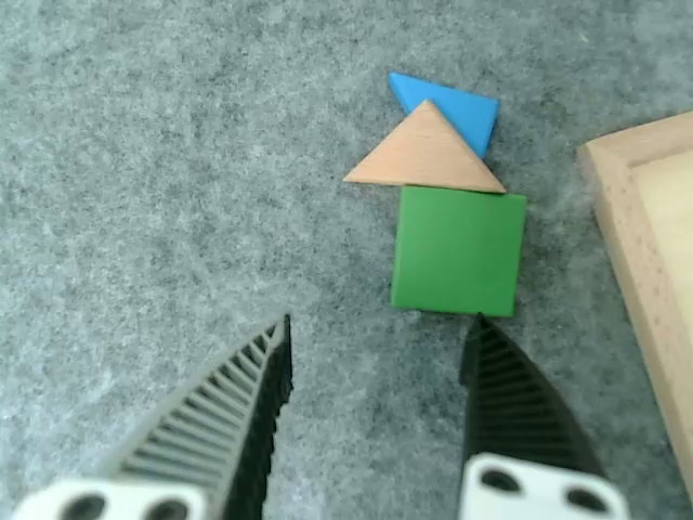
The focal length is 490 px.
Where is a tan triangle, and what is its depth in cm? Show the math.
Position in the image: (425, 152)
Opposite edges: (424, 185), (430, 101)
Size in the image = √((430 - 424)² + (185 - 101)²) = 84 px
True size ≈ 2.1 cm
Distance = focal length × true size / size in the image = 490 × 2.1 / 84 = 12.2 cm
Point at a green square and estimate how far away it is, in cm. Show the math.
Position in the image: (458, 249)
Opposite edges: (397, 245), (519, 257)
Size in the image = √((519 - 397)² + (257 - 245)²) = 123 px
True size ≈ 3.1 cm
Distance = focal length × true size / size in the image = 490 × 3.1 / 123 = 12.3 cm
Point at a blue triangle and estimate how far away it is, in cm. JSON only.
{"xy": [470, 113], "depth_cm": 13.3}
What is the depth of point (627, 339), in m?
0.133
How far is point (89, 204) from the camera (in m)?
0.148
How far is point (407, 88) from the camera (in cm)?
13.5
